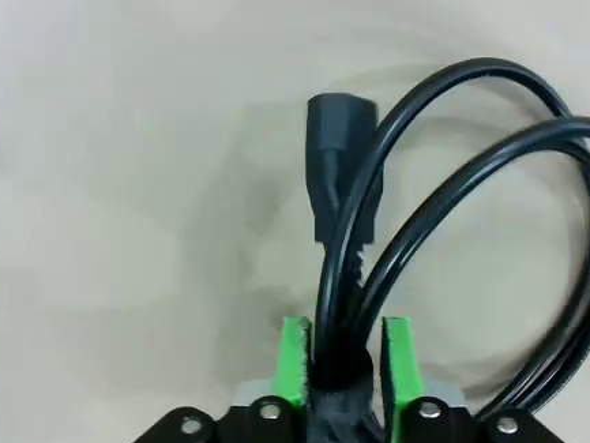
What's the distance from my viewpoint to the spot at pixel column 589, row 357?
Estimated at 21.2 cm.
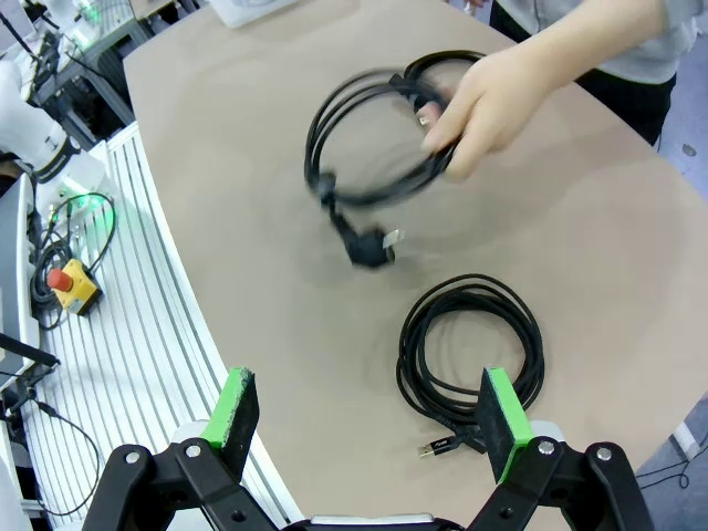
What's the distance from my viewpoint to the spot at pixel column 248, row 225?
Estimated at 47.2 cm.
